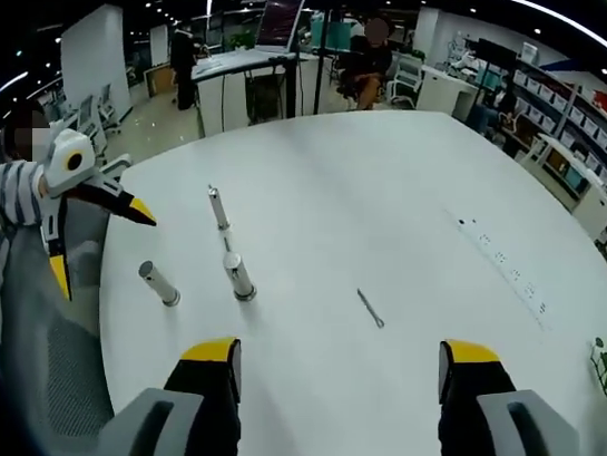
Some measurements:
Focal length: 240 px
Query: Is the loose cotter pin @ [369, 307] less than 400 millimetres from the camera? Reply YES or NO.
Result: YES.
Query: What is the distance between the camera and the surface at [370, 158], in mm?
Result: 464 millimetres.
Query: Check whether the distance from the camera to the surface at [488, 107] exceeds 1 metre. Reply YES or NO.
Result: YES.
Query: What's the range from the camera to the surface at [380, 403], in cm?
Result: 17.4 centimetres.
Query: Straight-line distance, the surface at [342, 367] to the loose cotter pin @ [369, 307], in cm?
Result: 7.6 centimetres.
